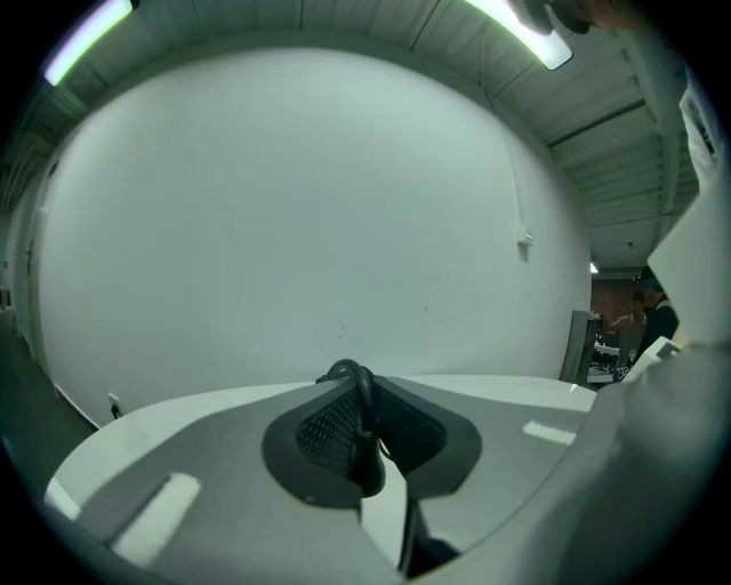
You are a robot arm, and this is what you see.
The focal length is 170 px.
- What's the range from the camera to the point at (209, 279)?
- Approx. 35 centimeters
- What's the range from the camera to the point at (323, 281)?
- Approx. 43 centimeters
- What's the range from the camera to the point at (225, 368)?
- Approx. 36 centimeters
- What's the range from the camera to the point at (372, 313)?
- Approx. 46 centimeters
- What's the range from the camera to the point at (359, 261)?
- Approx. 45 centimeters
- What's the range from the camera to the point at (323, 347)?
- Approx. 43 centimeters
